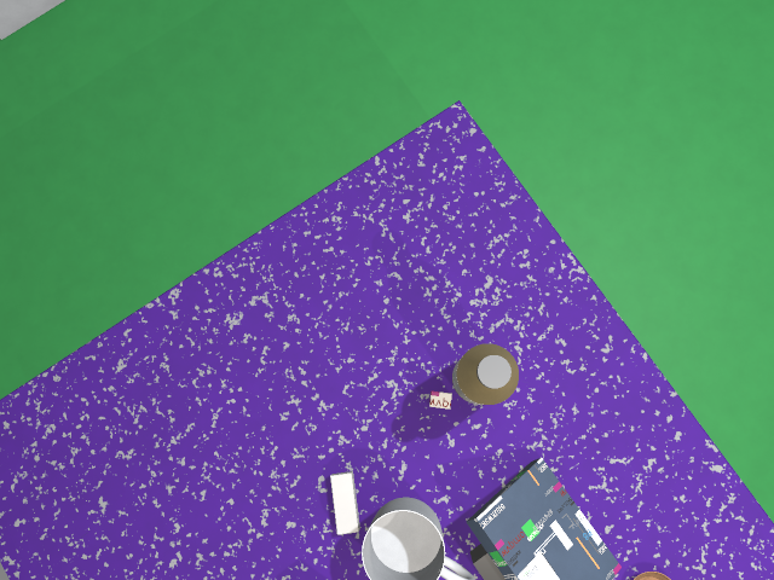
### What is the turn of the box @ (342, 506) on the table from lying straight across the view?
82 degrees.

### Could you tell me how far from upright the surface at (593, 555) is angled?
57 degrees.

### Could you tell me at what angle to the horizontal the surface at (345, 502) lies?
0 degrees.

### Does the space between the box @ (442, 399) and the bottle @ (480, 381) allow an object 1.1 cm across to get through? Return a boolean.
False

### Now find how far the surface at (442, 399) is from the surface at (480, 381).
14.4 cm.

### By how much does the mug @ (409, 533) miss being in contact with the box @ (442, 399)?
10.7 cm.

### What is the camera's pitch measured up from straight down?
10 degrees.

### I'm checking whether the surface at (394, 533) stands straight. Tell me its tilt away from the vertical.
90 degrees.

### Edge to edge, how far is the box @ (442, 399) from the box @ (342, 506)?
11.8 cm.

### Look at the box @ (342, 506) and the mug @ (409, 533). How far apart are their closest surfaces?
1.2 cm.

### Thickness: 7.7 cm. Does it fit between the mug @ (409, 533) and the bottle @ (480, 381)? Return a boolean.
True

